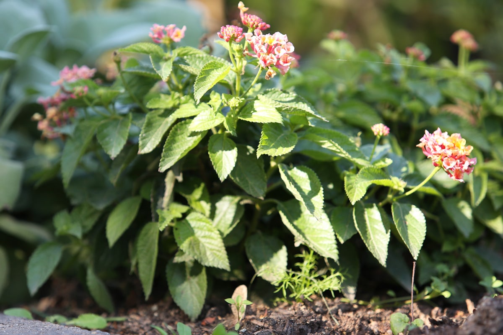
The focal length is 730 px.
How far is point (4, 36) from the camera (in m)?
0.849
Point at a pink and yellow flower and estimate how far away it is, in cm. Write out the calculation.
Pixel: (448, 153)
Edges: (424, 135), (472, 171)
Size in the image = √((472 − 424)² + (171 − 135)²) = 60 px
Real size ≈ 4.3 cm
Distance = focal length × real size ÷ size in the image = 730 × 4.3 ÷ 60 = 52.3 cm
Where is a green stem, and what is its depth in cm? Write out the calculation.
Pixel: (420, 184)
Edges: (392, 200), (441, 168)
Size in the image = √((441 − 392)² + (200 − 168)²) = 59 px
Real size ≈ 4.3 cm
Distance = focal length × real size ÷ size in the image = 730 × 4.3 ÷ 59 = 53.2 cm
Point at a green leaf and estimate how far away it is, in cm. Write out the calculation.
Pixel: (147, 255)
Edges: (145, 299), (150, 222)
Size in the image = √((150 − 145)² + (299 − 222)²) = 77 px
Real size ≈ 6.3 cm
Distance = focal length × real size ÷ size in the image = 730 × 6.3 ÷ 77 = 59.7 cm
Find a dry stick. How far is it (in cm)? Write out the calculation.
Pixel: (412, 292)
Edges: (412, 321), (413, 261)
Size in the image = √((413 − 412)² + (321 − 261)²) = 60 px
Real size ≈ 4.3 cm
Distance = focal length × real size ÷ size in the image = 730 × 4.3 ÷ 60 = 52.3 cm
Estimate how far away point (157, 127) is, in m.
0.573
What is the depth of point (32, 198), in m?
0.763
